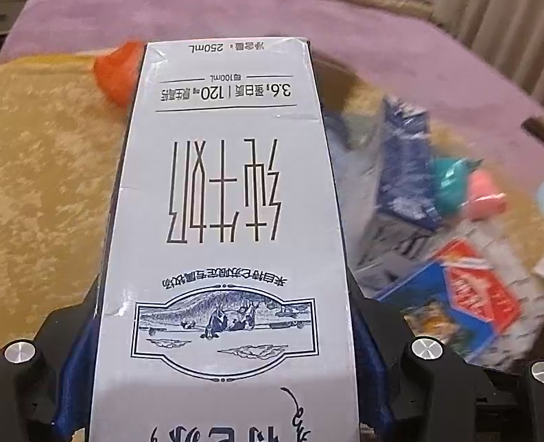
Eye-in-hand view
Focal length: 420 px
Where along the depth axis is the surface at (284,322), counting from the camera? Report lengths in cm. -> 8.8cm.
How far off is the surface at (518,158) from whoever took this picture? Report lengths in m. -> 0.912m.
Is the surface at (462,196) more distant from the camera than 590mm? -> No.
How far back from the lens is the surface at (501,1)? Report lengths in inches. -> 75.4in.
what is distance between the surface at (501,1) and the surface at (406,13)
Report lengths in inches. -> 29.2in.
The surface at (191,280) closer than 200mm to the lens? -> Yes.
